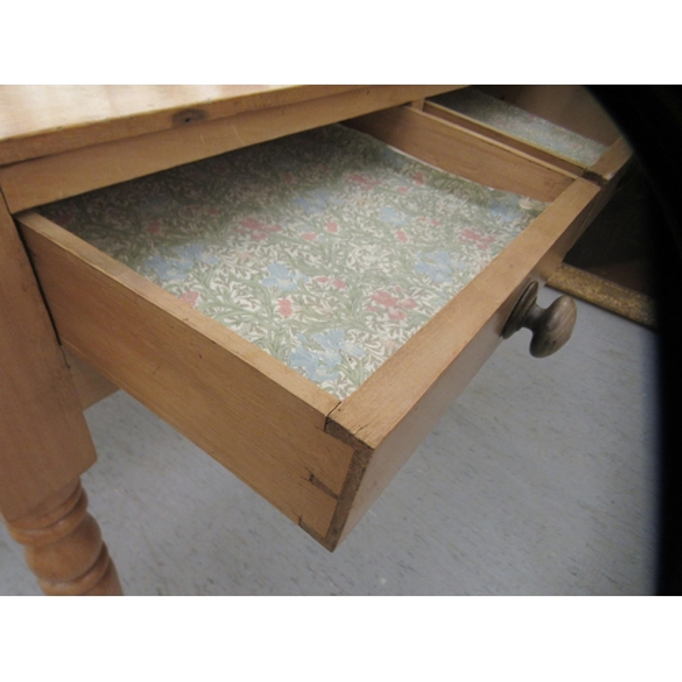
Let's figure out how wide the turned table leg @ (66, 546) is. (in inches) A rough figure will do. about 3 in
Before the grasp: does the open drawer @ (307, 295) fit within a 7 in grip aperture? nope
